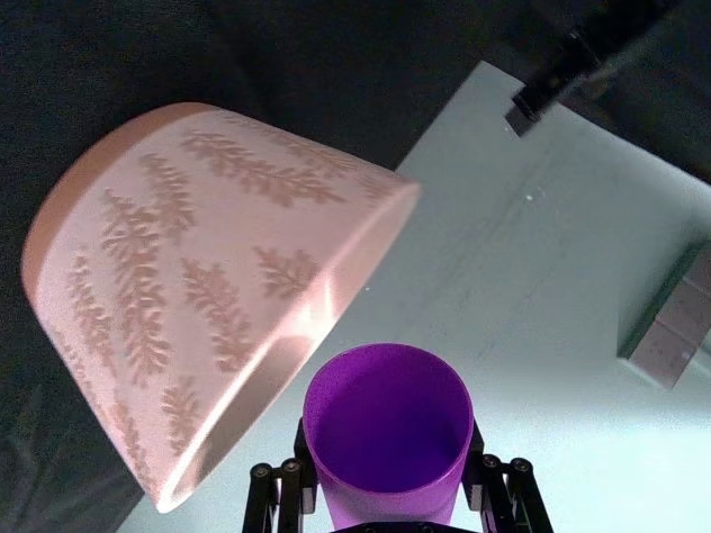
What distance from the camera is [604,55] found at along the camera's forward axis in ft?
0.80

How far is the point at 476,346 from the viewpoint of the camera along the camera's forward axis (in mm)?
798

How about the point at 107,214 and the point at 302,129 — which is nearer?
the point at 107,214

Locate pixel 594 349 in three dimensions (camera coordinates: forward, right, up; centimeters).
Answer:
(79.0, 42.9, -14.9)

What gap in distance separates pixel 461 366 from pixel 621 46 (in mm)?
630

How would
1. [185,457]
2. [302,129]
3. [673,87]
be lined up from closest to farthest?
[185,457] → [302,129] → [673,87]

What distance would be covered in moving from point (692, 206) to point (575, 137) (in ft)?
0.82

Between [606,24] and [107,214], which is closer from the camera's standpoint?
[107,214]

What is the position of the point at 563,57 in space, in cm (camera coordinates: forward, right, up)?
(25.3, 11.9, 12.0)

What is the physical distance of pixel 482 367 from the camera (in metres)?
0.79

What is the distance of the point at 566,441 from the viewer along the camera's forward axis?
0.77m

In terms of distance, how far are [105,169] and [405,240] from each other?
2.376ft

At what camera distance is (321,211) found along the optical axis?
110 mm

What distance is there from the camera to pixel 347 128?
29.8 cm

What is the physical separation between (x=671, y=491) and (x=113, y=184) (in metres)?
0.96

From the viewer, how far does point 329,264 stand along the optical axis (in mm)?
102

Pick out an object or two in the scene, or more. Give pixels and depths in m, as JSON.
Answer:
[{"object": "cup", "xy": [388, 431], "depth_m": 0.165}, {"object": "leaf-patterned bowl", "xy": [210, 279], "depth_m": 0.103}]

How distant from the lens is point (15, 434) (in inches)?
7.75
